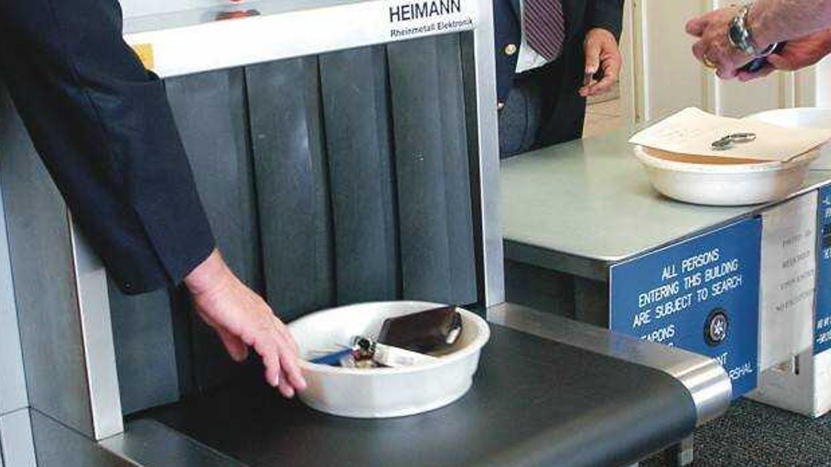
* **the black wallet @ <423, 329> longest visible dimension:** 0.11 metres
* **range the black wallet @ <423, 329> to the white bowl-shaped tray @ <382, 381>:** 0.17 metres
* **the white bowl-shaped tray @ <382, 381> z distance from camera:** 2.51 metres
